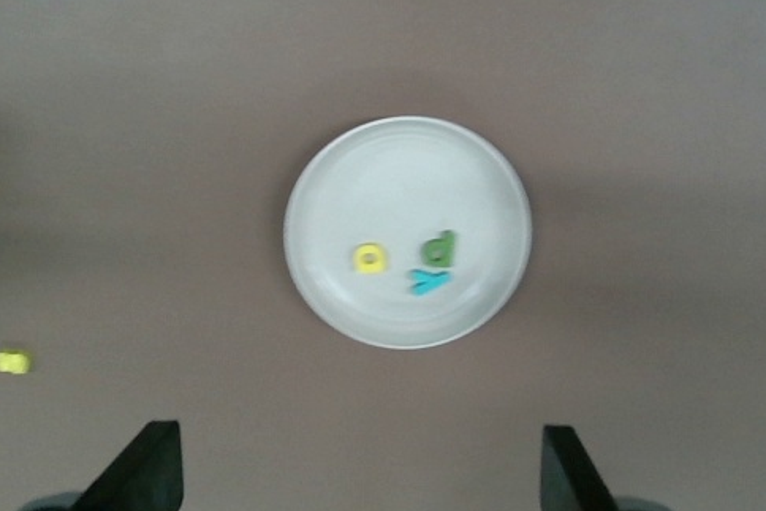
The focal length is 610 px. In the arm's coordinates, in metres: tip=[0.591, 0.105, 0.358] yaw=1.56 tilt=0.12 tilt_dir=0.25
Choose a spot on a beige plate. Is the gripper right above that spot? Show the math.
Beige plate: at (404, 174)
Going straight down, the gripper lands at: (377, 190)
Error right in the image ≈ 0.023 m
Error up in the image ≈ 0.013 m
Image right, in the arm's axes = (cos(yaw), sin(yaw)) = (cos(1.56), sin(1.56)) = (0.011, 1.000)
Image up, in the arm's axes = (-sin(yaw), cos(yaw)) = (-1.000, 0.011)
Move = error right × image right + error up × image up = 0.023 × (0.011, 1.000) + 0.013 × (-1.000, 0.011) = (-0.013, 0.023) m
Goal = tip + move = (0.591, 0.105) + (-0.013, 0.023) = (0.578, 0.128) m
Length of the move = √((-0.013)² + 0.023²) = 0.026 m
Lined up (within 0.02 m)? 0.026 ≥ 0.02, so no
